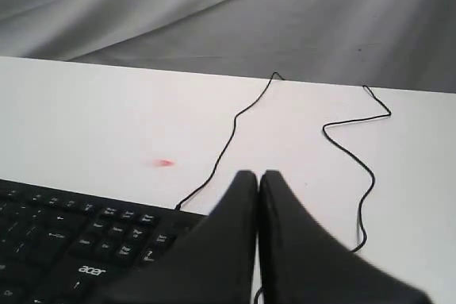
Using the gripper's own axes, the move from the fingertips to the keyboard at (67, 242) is 6.2 inches to the left, 5.9 inches down and 7.0 inches forward.
